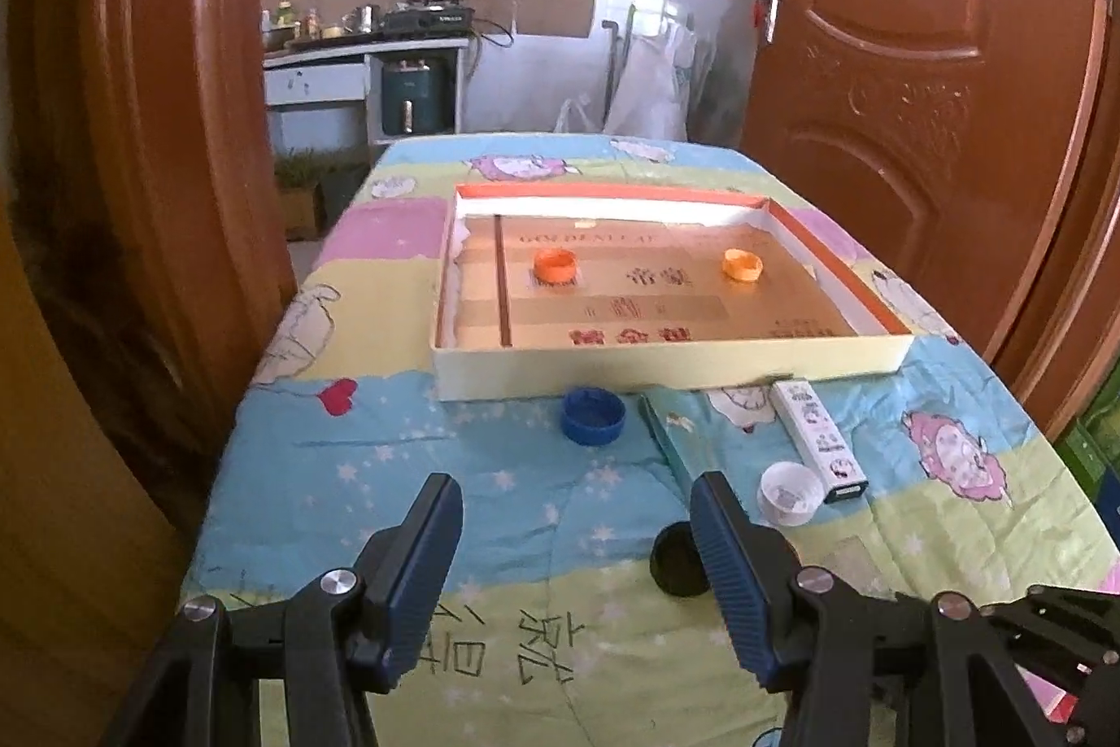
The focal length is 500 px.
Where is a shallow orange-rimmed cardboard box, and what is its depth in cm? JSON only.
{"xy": [490, 315], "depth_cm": 30.3}
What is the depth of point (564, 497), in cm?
20.8
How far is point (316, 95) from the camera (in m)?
1.38
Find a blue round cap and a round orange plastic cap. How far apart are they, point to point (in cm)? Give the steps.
Blue round cap: at (594, 414), depth ≈ 24.1 cm
Round orange plastic cap: at (743, 267), depth ≈ 37.4 cm
Offset across the image ≈ 15.6 cm
Depth offset = 37.4 - 24.1 = 13.3 cm
Straight-line distance = √(offset across the image² + depth offset²) = √(15.6² + 13.3²) = 20.5 cm
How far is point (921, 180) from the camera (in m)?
0.62
